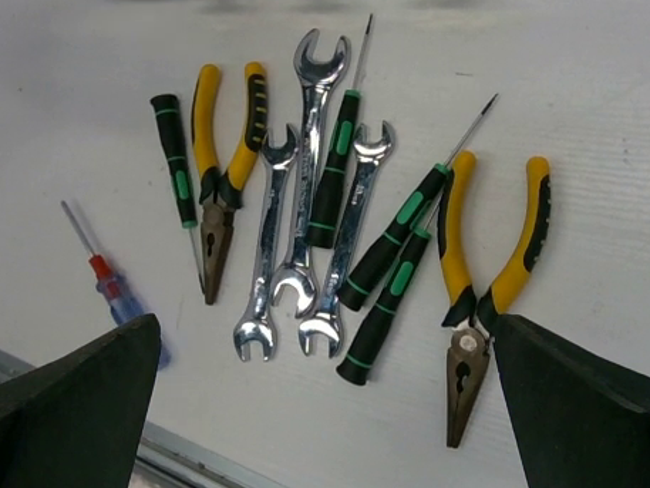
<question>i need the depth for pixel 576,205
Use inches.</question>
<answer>Looks like 11.3 inches.</answer>
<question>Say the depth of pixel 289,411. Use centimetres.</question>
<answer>36.2 centimetres.</answer>
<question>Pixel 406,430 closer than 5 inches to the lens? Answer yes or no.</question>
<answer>no</answer>
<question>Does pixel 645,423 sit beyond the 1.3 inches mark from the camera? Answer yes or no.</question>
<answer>yes</answer>
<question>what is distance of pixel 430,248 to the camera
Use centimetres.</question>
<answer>Pixel 430,248 sits about 32.1 centimetres away.</answer>
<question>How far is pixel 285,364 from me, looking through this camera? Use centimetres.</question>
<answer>The camera is 36.4 centimetres from pixel 285,364.</answer>
